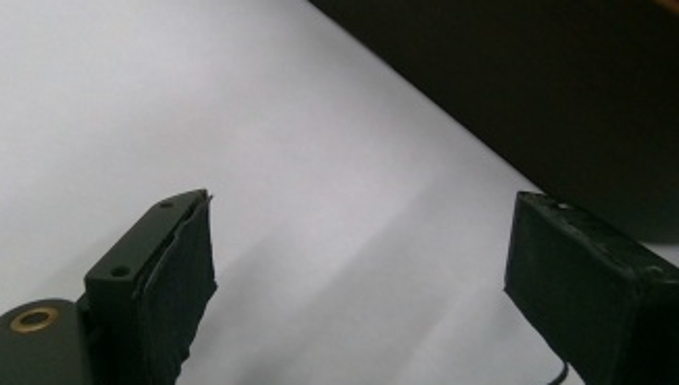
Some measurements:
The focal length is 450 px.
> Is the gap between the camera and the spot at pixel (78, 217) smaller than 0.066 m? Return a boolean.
False
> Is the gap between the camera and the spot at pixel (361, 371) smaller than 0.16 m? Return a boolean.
True
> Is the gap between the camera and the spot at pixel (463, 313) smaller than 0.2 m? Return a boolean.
True
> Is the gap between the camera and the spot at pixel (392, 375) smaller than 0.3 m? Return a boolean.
True
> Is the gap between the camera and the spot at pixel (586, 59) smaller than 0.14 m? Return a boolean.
True
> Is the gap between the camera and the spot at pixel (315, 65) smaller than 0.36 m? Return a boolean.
True
